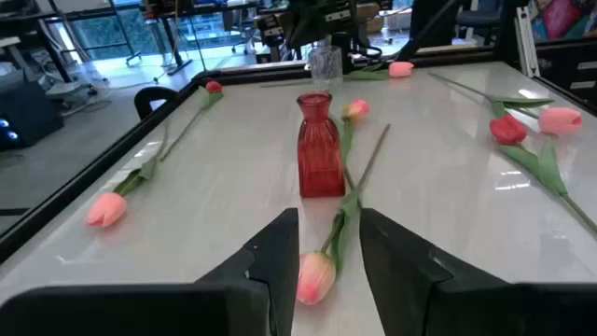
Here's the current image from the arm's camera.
- Say whether the broad leaf at (550, 177) is less than 10 centimetres from the pincer tips. Write 1 for yes and 0 for no.
= 0
- Depth reading at the pink tulip at (318, 267) in centimetres?
= 23.4
- How far forward of the tool tip is the red vase at (320, 159), along the tool axis in centimetres?
= 21.6
- Verify: TCP axis passes within 2 centimetres of the red vase at (320, 159). Write 1 for yes and 0 for no.
= 0
- Lateral offset, tool tip to the flower at (561, 119) in centimetres?
= right 31.3
